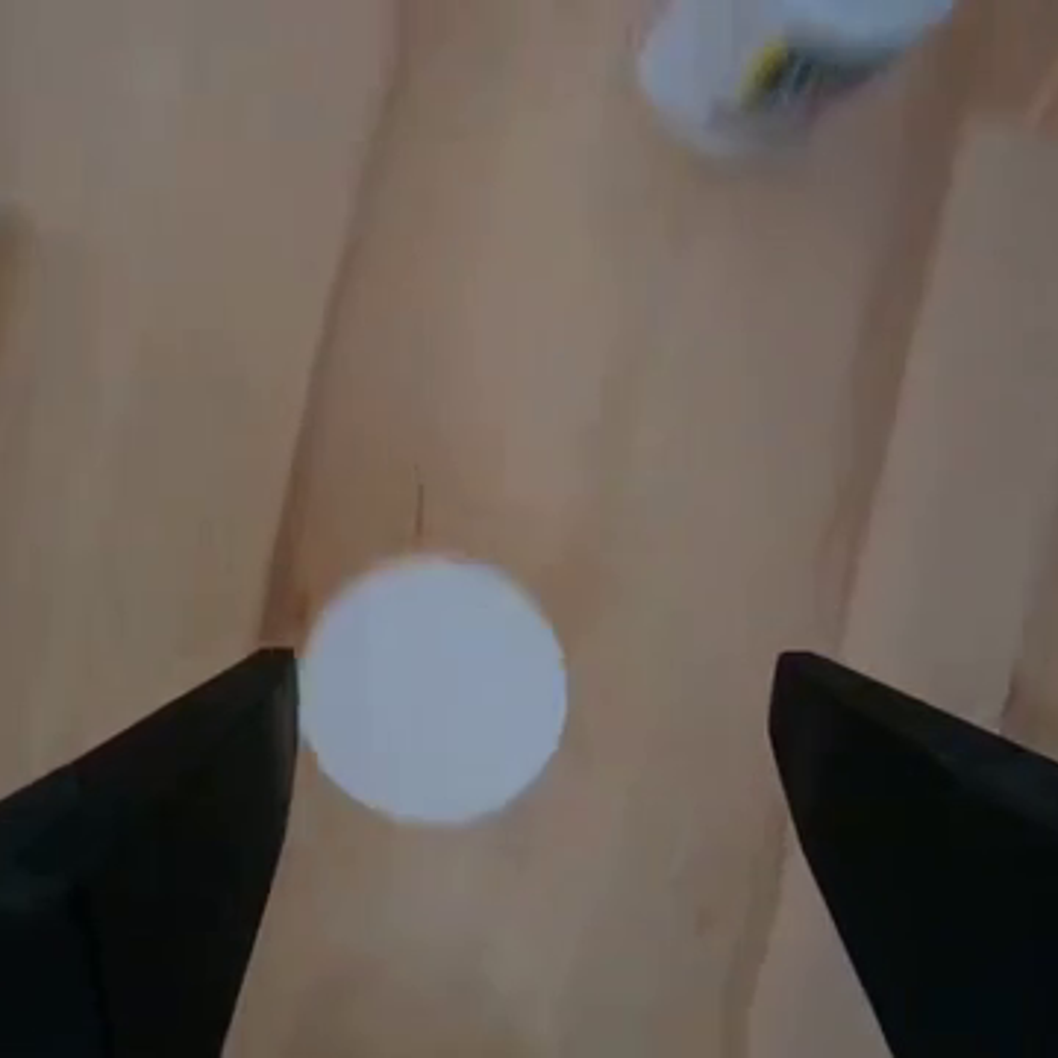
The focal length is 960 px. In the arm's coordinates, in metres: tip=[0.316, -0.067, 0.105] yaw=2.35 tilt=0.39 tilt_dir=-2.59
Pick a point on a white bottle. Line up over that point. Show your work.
White bottle: pixel (747, 60)
Where the gripper would land: (501, 662)
Gap right in the image: about 0.051 m
Gap up in the image: about 0.114 m
Image right, in the arm's axes = (cos(yaw), sin(yaw)) = (cos(2.35), sin(2.35)) = (-0.703, 0.711)
Image up, in the arm's axes = (-sin(yaw), cos(yaw)) = (-0.711, -0.703)
Move = gap right * image right + gap up * image up = 0.051 * (-0.703, 0.711) + 0.114 * (-0.711, -0.703) = (-0.117, -0.044) m
Target = tip + move = (0.316, -0.067) + (-0.117, -0.044) = (0.199, -0.111) m
Distance to move = sqrt((-0.117)^2 + (-0.044)^2) = 0.125 m
Lined up already (within 0.02 m)? 0.125 >= 0.02, so no
